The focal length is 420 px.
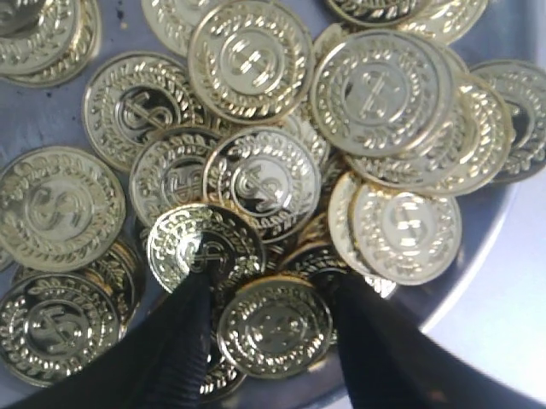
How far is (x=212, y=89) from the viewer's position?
113 mm

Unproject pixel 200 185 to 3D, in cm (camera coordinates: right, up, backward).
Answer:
(-1.9, 0.1, -11.6)

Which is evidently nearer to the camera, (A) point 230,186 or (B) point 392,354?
(B) point 392,354

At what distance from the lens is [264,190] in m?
0.116

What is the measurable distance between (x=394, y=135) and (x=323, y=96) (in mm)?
21

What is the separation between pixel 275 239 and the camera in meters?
0.117

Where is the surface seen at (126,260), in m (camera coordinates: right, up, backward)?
(-0.041, -0.020, -0.120)

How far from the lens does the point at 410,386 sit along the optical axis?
0.219ft

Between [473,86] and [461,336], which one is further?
[461,336]

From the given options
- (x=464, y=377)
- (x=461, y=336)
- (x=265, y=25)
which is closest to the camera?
(x=464, y=377)

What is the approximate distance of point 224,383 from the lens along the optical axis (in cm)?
12.5

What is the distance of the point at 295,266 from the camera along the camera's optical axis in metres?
0.117

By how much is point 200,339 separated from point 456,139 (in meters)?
0.084

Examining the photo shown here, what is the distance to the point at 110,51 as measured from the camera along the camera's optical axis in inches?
4.43

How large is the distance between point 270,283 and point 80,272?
2.08 inches

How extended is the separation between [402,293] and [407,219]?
0.083ft

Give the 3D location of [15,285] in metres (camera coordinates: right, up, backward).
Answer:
(-0.069, -0.026, -0.115)

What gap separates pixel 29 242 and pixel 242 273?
58 millimetres

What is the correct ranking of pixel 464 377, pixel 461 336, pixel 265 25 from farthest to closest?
pixel 461 336 > pixel 265 25 > pixel 464 377

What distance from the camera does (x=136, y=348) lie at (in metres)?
0.078

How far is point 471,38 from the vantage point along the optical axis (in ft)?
0.384

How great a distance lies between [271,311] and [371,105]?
62 millimetres

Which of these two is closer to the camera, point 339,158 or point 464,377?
point 464,377
